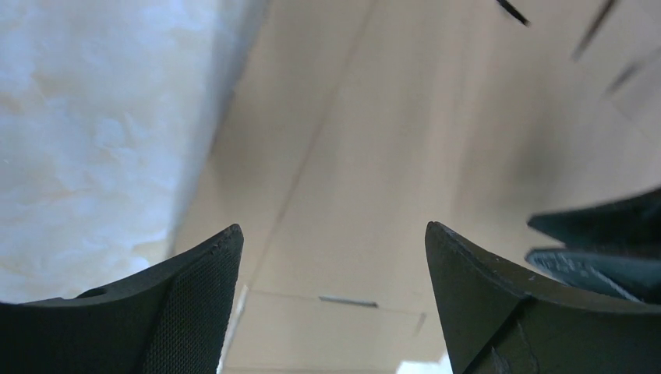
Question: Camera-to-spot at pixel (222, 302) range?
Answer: Approx. 11.9 centimeters

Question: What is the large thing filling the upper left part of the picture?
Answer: a pale, mottled surface

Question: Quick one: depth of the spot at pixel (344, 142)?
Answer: Approx. 25.1 centimeters

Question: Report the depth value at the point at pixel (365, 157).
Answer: Approx. 26.3 centimeters

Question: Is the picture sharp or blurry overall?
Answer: blurry

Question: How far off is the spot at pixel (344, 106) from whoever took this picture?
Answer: Approx. 24.4 centimeters

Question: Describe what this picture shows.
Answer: A blurry close-up shows two black gripper fingers at the bottom in front of tan, cardboard-like surfaces, with a pale mottled surface on the left and dark objects on the right.

